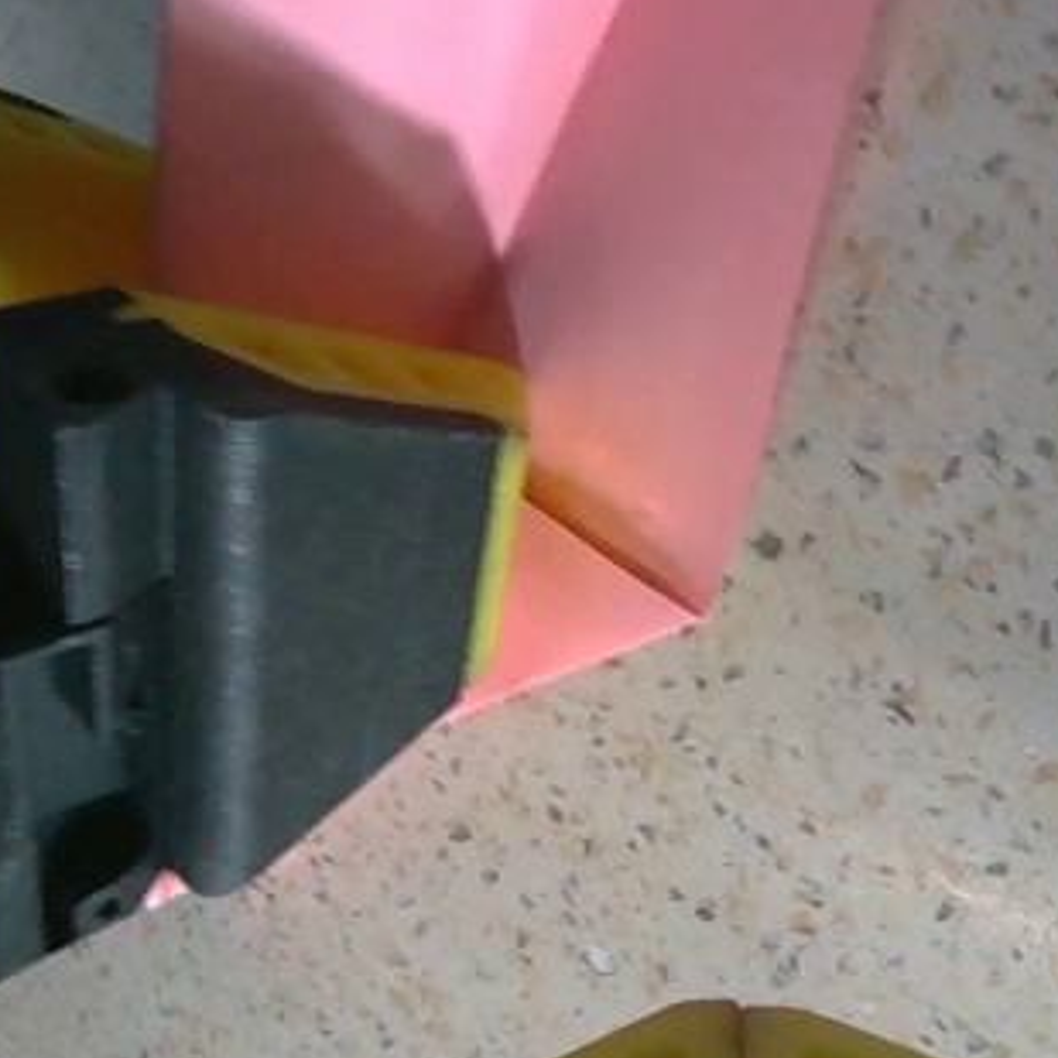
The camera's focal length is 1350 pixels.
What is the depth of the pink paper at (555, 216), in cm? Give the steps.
True span ≈ 7.4 cm
Opposite edges: (161, 199), (815, 228)
Span in pixels = √((815 − 161)² + (228 − 199)²) = 655 px
Distance = focal length × true span / span in pixels = 1350 × 7.4 / 655 = 15.3 cm
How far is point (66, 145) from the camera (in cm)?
16.7
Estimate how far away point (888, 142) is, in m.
0.140
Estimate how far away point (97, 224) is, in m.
0.167
